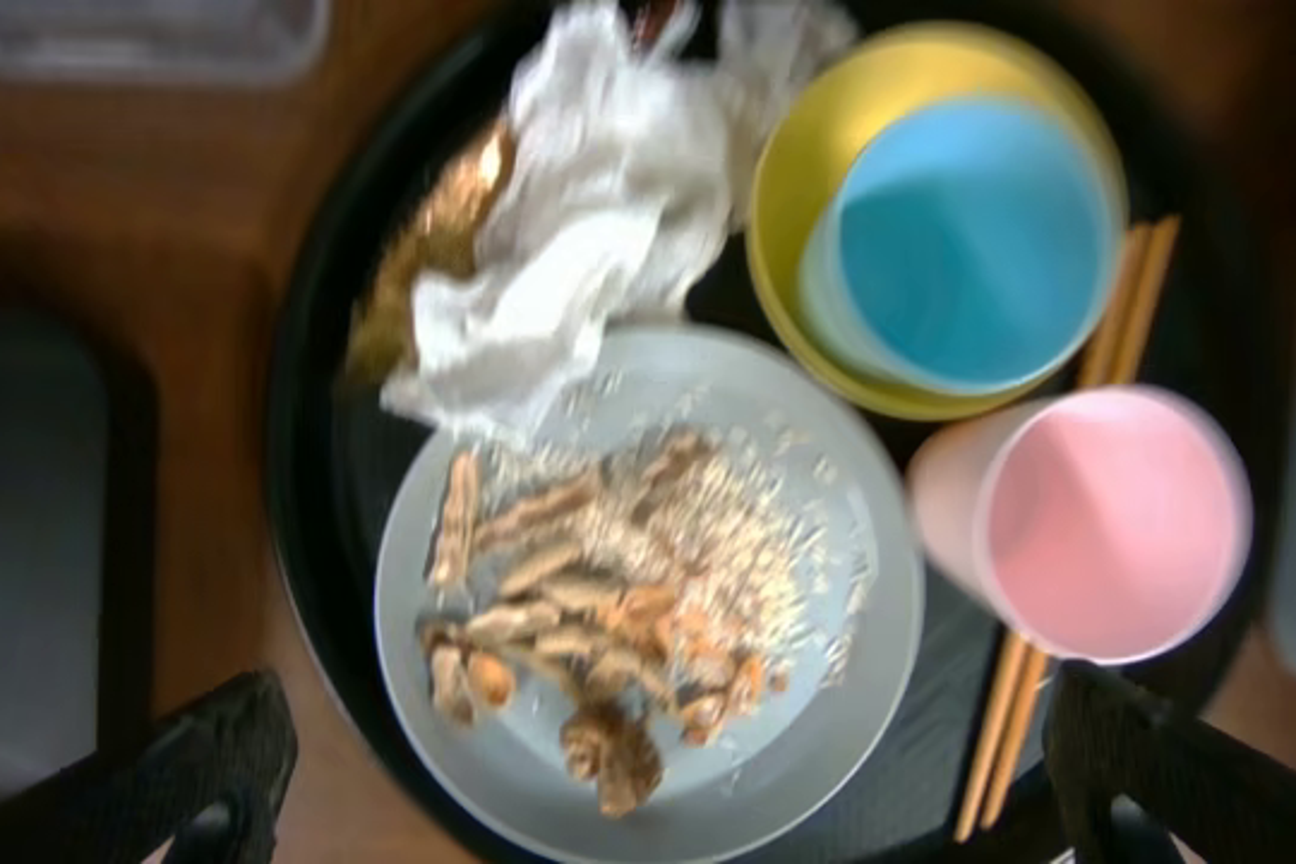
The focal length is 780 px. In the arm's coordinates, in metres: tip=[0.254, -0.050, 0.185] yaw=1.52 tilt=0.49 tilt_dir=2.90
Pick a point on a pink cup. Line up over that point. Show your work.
Pink cup: at (1083, 493)
Where the gripper would land: (620, 543)
Offset right in the picture: about 0.138 m
Offset up in the picture: about 0.020 m
Picture right, in the arm's axes = (cos(yaw), sin(yaw)) = (cos(1.52), sin(1.52)) = (0.051, 0.999)
Picture up, in the arm's axes = (-sin(yaw), cos(yaw)) = (-0.999, 0.051)
Move = offset right * picture right + offset up * picture up = 0.138 * (0.051, 0.999) + 0.020 * (-0.999, 0.051) = (-0.013, 0.139) m
Goal = tip + move = (0.254, -0.050) + (-0.013, 0.139) = (0.241, 0.089) m
Distance to move = sqrt((-0.013)^2 + 0.139^2) = 0.140 m
Lined up before the move (within 0.02 m)? 0.140 >= 0.02, so no
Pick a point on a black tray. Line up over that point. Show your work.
Black tray: at (342, 447)
Where the gripper would land: (620, 543)
Offset right in the picture: about -0.097 m
Offset up in the picture: about 0.032 m
Picture right, in the arm's axes = (cos(yaw), sin(yaw)) = (cos(1.52), sin(1.52)) = (0.051, 0.999)
Picture up, in the arm's axes = (-sin(yaw), cos(yaw)) = (-0.999, 0.051)
Move = offset right * picture right + offset up * picture up = -0.097 * (0.051, 0.999) + 0.032 * (-0.999, 0.051) = (-0.037, -0.095) m
Goal = tip + move = (0.254, -0.050) + (-0.037, -0.095) = (0.217, -0.145) m
Distance to move = sqrt((-0.037)^2 + (-0.095)^2) = 0.102 m
Lined up before the move (within 0.02 m)? 0.102 >= 0.02, so no
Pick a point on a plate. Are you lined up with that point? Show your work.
Plate: at (699, 375)
Where the gripper would land: (620, 543)
Offset right in the picture: about 0.026 m
Offset up in the picture: about 0.058 m
Picture right, in the arm's axes = (cos(yaw), sin(yaw)) = (cos(1.52), sin(1.52)) = (0.051, 0.999)
Picture up, in the arm's axes = (-sin(yaw), cos(yaw)) = (-0.999, 0.051)
Move = offset right * picture right + offset up * picture up = 0.026 * (0.051, 0.999) + 0.058 * (-0.999, 0.051) = (-0.057, 0.029) m
Goal = tip + move = (0.254, -0.050) + (-0.057, 0.029) = (0.197, -0.021) m
Distance to move = sqrt((-0.057)^2 + 0.029^2) = 0.064 m
Lined up (within 0.02 m)? 0.064 >= 0.02, so no
